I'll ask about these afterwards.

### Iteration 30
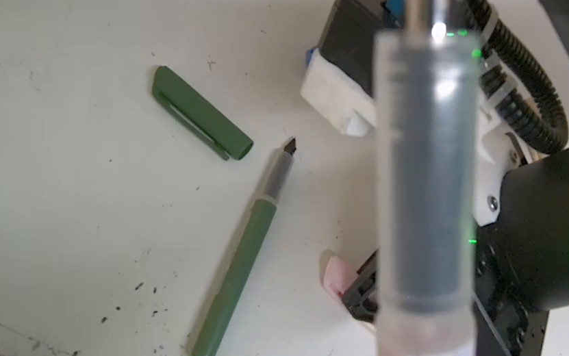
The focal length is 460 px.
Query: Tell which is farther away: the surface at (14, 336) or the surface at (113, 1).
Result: The surface at (113, 1)
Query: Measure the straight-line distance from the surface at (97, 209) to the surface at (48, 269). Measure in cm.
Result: 3.1 centimetres
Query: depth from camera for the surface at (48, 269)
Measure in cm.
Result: 23.6 centimetres

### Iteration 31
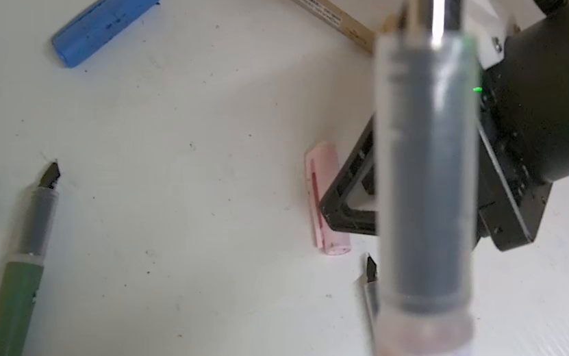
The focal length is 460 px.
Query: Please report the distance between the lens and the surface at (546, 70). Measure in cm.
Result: 14.2 centimetres
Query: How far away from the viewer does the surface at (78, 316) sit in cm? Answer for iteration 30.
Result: 23.0 centimetres

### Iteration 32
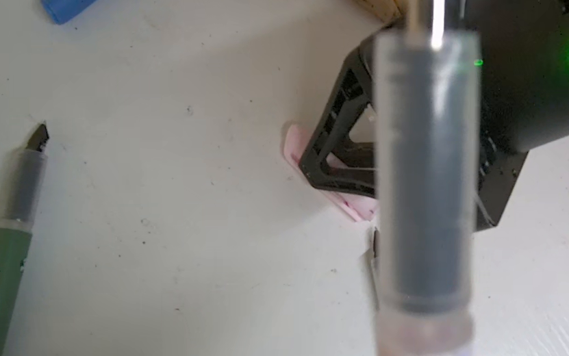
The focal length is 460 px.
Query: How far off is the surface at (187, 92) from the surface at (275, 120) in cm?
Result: 4.1 centimetres
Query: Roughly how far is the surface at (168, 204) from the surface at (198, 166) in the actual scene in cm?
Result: 2.1 centimetres
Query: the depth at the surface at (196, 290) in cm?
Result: 21.4 centimetres
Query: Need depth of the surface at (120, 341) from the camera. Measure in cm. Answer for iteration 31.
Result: 21.8 centimetres
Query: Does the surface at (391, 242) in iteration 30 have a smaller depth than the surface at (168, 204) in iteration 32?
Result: Yep
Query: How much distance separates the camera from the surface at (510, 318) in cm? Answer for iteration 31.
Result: 23.6 centimetres
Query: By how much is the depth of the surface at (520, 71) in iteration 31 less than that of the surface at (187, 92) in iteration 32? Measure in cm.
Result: 9.7 centimetres
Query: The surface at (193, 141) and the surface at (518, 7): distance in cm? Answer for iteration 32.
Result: 15.7 centimetres
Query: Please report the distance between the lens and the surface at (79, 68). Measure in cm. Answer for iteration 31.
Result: 26.4 centimetres
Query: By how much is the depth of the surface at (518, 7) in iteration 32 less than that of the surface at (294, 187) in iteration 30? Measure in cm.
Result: 14.5 centimetres
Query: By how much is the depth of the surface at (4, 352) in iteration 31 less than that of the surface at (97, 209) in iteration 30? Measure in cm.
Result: 4.5 centimetres
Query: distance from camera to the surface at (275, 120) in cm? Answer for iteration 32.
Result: 24.6 centimetres
